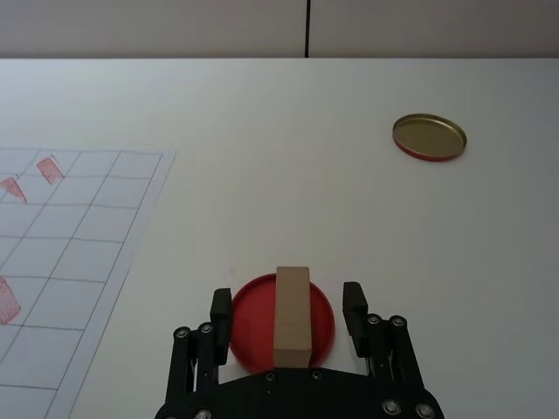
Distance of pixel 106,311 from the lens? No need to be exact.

Estimated at 0.22 m.

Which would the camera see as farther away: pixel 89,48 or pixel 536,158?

Looks like pixel 89,48.

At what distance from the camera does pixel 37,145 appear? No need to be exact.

It's 0.31 m away.

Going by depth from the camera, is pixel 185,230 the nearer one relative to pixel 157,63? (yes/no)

Yes

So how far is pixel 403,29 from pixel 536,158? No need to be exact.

I get 0.20 m.

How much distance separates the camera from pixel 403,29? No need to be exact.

That's 0.38 m.

